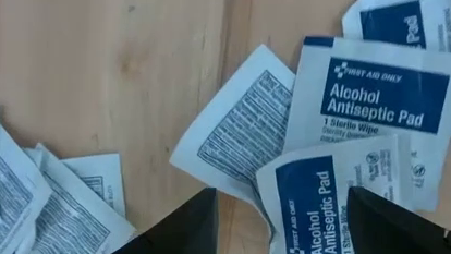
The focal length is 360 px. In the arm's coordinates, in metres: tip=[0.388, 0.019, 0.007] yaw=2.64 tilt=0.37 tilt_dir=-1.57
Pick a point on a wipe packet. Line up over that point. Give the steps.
Wipe packet: at (306, 180)
Where the gripper would land: (293, 204)
Gap right in the picture ≈ 0.005 m
Gap up in the picture ≈ 0.007 m
Picture right, in the arm's axes = (cos(yaw), sin(yaw)) = (cos(2.64), sin(2.64)) = (-0.877, 0.481)
Picture up, in the arm's axes = (-sin(yaw), cos(yaw)) = (-0.481, -0.877)
Move = gap right · picture right + gap up · picture up = 0.005 · (-0.877, 0.481) + 0.007 · (-0.481, -0.877) = (-0.008, -0.004) m
New position = tip + move = (0.388, 0.019) + (-0.008, -0.004) = (0.380, 0.015) m
Distance to move = √((-0.008)² + (-0.004)²) = 0.009 m
Lined up to begin with (within 0.02 m)? 0.009 < 0.02, so yes
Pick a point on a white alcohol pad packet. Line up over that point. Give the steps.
White alcohol pad packet: at (376, 87)
Where the gripper would land: (293, 204)
Gap right in the picture ≈ 0.026 m
Gap up in the picture ≈ 0.037 m
Picture right, in the arm's axes = (cos(yaw), sin(yaw)) = (cos(2.64), sin(2.64)) = (-0.877, 0.481)
Picture up, in the arm's axes = (-sin(yaw), cos(yaw)) = (-0.481, -0.877)
Move = gap right · picture right + gap up · picture up = 0.026 · (-0.877, 0.481) + 0.037 · (-0.481, -0.877) = (-0.041, -0.020) m
New position = tip + move = (0.388, 0.019) + (-0.041, -0.020) = (0.347, -0.001) m
Distance to move = √((-0.041)² + (-0.020)²) = 0.046 m
Lined up to begin with (within 0.02 m)? 0.046 ≥ 0.02, so no
